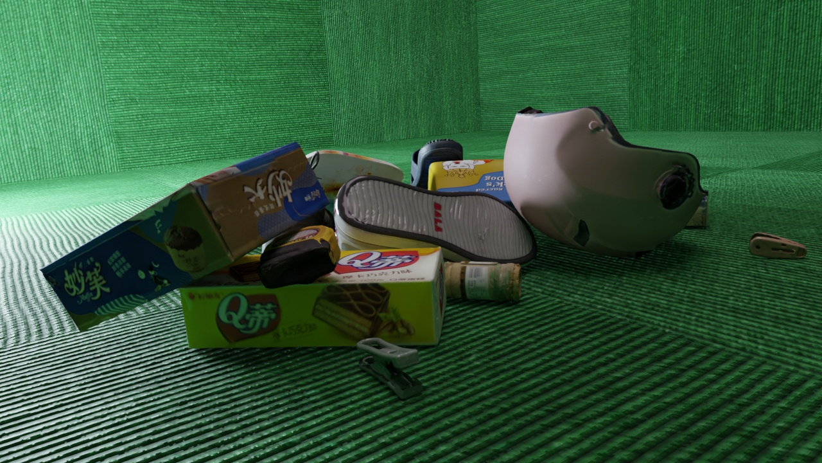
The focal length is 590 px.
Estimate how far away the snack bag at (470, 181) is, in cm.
92.5
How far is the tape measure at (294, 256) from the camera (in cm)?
50.1
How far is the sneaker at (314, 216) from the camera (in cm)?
83.9
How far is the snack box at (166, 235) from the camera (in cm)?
53.5
